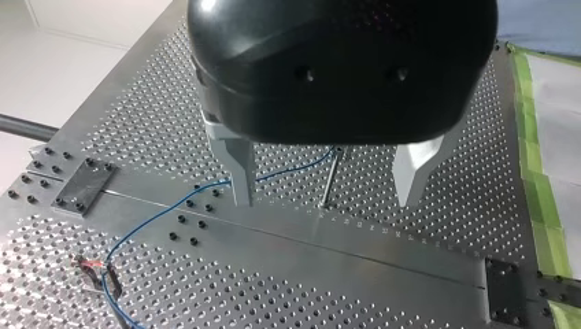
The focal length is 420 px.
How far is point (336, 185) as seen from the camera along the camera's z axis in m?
0.683

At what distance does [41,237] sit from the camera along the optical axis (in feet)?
1.845

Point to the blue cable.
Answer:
(178, 202)

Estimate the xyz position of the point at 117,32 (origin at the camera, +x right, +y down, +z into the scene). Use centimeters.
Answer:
(-80.1, -65.4, 188.2)

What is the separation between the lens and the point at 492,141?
798 millimetres

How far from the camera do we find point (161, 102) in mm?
761

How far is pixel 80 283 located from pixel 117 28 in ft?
5.384

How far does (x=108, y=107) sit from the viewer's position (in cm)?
73.7

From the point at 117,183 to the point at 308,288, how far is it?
1.083 ft

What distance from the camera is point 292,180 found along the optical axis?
0.680 m

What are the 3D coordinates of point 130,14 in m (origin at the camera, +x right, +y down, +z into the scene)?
(-0.705, -0.700, 1.794)

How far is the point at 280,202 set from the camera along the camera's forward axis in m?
0.648

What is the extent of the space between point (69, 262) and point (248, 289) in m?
0.236

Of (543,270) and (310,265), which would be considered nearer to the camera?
(310,265)

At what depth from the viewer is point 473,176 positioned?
73.4 cm

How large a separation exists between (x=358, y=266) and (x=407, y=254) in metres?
0.080

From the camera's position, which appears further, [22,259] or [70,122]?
[70,122]

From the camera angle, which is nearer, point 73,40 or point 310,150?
point 310,150
